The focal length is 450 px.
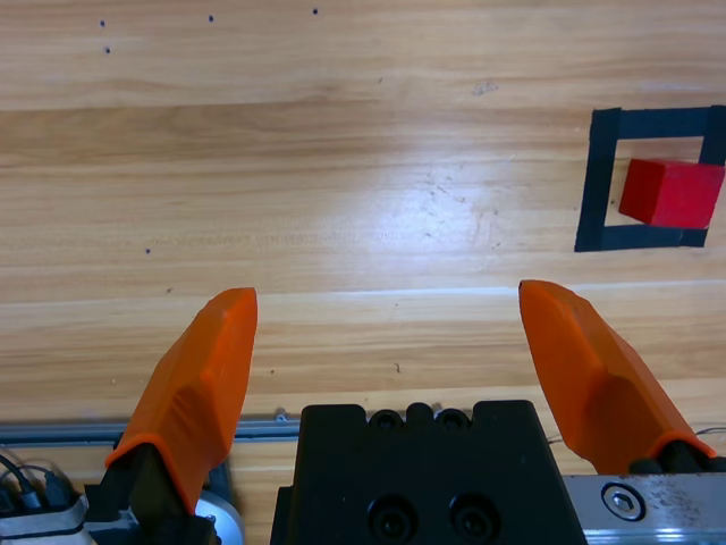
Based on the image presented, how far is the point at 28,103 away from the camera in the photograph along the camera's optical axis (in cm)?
29.9

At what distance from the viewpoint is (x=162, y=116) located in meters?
0.304

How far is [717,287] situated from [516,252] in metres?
0.170

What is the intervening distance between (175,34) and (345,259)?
7.42 inches

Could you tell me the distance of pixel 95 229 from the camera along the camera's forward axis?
32.9 centimetres

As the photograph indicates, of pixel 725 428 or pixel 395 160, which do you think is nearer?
pixel 395 160

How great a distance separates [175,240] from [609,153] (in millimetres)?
324

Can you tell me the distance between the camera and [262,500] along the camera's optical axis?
419 millimetres

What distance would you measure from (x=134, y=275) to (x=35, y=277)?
0.252 feet

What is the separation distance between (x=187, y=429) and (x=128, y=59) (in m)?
0.290

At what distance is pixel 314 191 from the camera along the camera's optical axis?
323 millimetres

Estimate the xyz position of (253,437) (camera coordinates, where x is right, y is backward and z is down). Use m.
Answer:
(-0.092, -0.380, 0.138)

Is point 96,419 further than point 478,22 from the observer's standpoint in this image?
Yes

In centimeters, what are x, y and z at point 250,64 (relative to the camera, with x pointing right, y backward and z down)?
(-7.4, -29.4, -14.0)

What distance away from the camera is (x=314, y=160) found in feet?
1.037

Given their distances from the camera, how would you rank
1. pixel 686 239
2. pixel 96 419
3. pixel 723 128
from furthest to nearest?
1. pixel 96 419
2. pixel 686 239
3. pixel 723 128

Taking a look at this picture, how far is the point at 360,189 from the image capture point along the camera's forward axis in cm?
32.3

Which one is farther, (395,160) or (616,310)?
(616,310)

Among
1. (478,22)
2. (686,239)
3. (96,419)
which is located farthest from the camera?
(96,419)

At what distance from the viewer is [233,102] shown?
11.88 inches

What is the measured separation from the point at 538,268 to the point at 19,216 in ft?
1.284

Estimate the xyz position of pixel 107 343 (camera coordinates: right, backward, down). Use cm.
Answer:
(-20.7, -36.1, 5.5)

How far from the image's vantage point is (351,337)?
36.3 cm
